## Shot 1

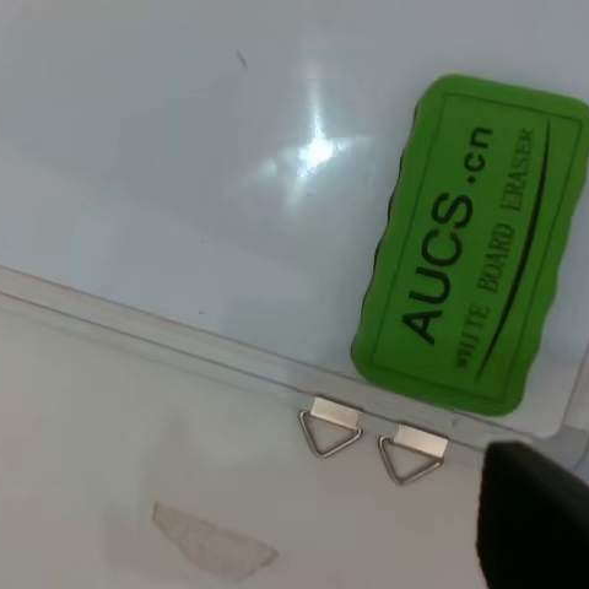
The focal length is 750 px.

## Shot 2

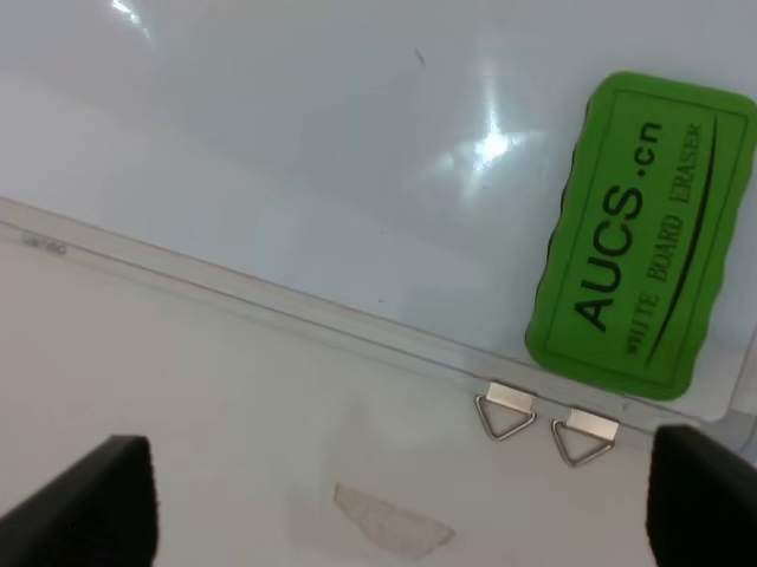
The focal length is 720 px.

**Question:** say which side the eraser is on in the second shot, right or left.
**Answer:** Right.

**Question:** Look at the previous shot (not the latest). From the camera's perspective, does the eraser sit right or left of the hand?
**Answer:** Right.

